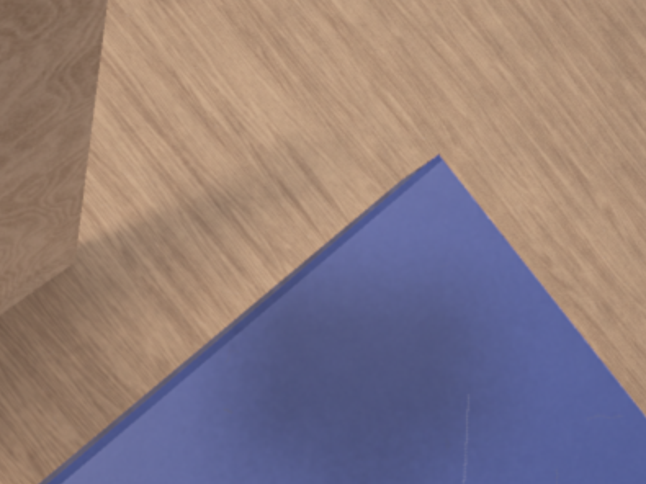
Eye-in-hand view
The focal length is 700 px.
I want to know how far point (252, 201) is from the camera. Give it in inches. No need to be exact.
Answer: The camera is 40 inches from point (252, 201).
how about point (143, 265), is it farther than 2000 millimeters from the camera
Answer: No
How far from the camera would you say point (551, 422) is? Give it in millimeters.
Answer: The camera is 207 millimeters from point (551, 422).
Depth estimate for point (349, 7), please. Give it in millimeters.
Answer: Looks like 1167 millimeters.
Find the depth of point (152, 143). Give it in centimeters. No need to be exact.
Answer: I'd estimate 99 centimeters.
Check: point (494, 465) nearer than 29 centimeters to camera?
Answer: Yes
